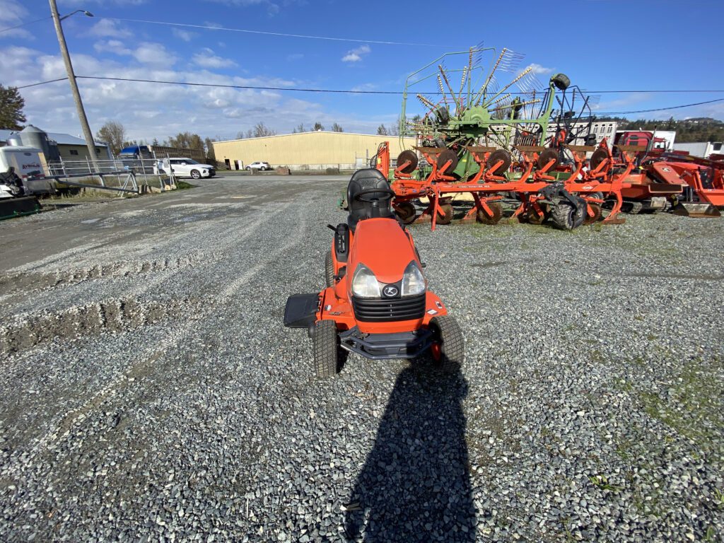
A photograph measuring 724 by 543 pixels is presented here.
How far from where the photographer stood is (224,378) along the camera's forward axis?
2943 mm

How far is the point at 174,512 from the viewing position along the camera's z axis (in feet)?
6.07

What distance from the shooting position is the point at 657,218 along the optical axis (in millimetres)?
9234

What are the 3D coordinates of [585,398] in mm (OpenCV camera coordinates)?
(1763, 1003, 2594)

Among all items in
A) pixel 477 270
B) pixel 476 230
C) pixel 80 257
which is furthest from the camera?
pixel 476 230

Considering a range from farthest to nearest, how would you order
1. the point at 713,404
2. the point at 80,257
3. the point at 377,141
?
the point at 377,141
the point at 80,257
the point at 713,404

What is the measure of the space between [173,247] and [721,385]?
8.49m

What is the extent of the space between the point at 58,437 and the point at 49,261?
5813 millimetres

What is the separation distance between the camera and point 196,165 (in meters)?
27.7

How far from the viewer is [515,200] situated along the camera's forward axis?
38.4ft

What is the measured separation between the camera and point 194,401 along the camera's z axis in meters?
2.68

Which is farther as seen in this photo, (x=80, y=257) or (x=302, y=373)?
(x=80, y=257)

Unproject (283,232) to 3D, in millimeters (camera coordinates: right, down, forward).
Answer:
(-2033, -1021, 8539)

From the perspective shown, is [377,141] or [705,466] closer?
[705,466]

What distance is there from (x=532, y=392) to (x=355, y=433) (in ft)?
4.86

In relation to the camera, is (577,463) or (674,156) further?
(674,156)

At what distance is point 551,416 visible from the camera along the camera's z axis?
244 cm

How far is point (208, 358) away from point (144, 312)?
1.66 metres

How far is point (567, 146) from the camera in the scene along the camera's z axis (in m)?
8.83

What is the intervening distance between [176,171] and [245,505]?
31.6m

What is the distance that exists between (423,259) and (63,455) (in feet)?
17.2

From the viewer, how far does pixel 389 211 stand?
367 cm

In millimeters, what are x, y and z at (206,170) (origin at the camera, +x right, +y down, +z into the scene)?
(-13144, -8533, 27797)
